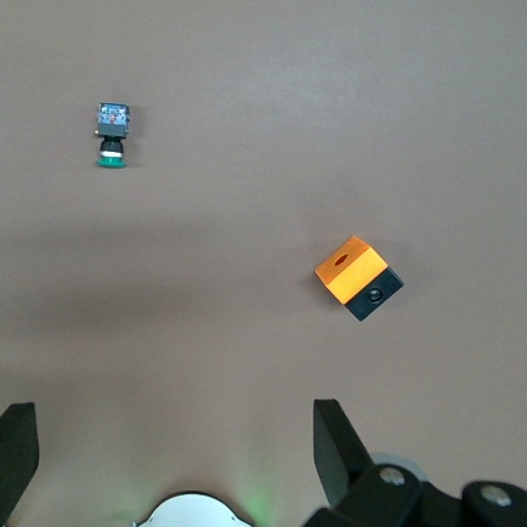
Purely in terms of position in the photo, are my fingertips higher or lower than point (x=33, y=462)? The fingertips are higher in the photo.
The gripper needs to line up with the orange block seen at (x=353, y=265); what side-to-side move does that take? Laterally, the orange block seen at (x=353, y=265) lies away from the gripper tips by 191 mm right.
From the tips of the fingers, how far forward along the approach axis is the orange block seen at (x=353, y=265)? Along the gripper's pointing direction, the orange block seen at (x=353, y=265) lies ahead of the fingertips by 400 mm.
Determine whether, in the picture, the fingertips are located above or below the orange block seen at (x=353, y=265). In the picture, the fingertips are below the orange block seen at (x=353, y=265).
